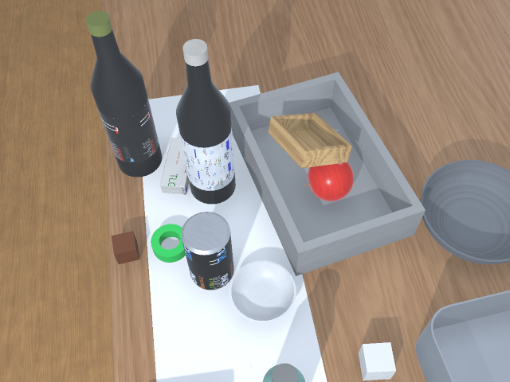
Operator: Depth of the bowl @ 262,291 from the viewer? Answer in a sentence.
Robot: The estimated depth of the bowl @ 262,291 from the camera is 32.9 inches.
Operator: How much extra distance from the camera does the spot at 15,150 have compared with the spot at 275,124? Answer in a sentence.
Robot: Seen from the camera, the spot at 15,150 lies further off than the spot at 275,124 by about 46.5 inches.
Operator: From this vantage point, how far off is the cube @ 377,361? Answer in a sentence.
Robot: In this image, the depth of the cube @ 377,361 is roughly 29.3 inches.
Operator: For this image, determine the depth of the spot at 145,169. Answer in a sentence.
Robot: The spot at 145,169 lies at roughly 37.1 inches from the camera.
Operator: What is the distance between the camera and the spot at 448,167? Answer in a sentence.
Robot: From where the picture was taken, the spot at 448,167 is about 35.5 inches away.
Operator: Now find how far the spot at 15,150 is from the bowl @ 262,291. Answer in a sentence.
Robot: Measured point to point, the bowl @ 262,291 and the spot at 15,150 are 60.9 inches apart.
